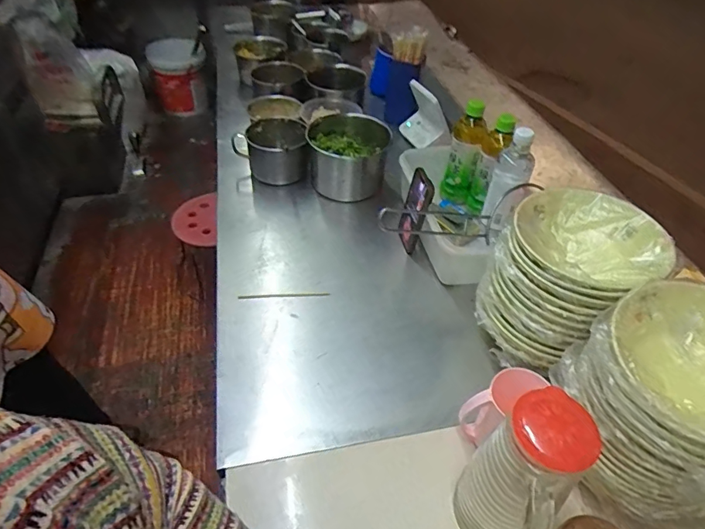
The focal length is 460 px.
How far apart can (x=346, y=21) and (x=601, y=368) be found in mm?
1294

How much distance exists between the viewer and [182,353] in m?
1.523

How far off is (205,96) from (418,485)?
2058mm

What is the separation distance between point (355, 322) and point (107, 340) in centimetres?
115.1

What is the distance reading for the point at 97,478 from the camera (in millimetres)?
250

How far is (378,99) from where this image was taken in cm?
118.8

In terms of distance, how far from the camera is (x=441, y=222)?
813 millimetres

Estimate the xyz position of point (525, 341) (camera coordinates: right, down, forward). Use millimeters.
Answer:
(227, 101, 611)

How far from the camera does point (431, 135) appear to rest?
1083 millimetres

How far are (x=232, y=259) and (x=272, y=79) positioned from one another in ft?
1.469

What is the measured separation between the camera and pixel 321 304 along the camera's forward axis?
75.8cm

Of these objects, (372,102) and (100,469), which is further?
(372,102)

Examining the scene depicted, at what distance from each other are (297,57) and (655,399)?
104.8cm

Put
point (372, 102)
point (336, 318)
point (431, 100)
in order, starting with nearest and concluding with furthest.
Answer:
point (336, 318), point (431, 100), point (372, 102)

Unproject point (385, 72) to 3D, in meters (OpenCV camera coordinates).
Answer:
(0.082, -0.476, 1.150)

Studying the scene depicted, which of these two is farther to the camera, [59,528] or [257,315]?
[257,315]

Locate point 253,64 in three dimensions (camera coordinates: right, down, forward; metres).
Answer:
(-0.234, -0.471, 1.094)

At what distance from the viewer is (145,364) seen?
57.67 inches

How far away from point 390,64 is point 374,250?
49.6 cm

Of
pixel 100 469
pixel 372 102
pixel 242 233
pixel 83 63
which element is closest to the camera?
pixel 100 469

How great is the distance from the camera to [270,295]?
76.4 cm

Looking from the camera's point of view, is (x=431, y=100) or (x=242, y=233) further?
(x=431, y=100)

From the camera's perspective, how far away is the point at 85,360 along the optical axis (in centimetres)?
144.7
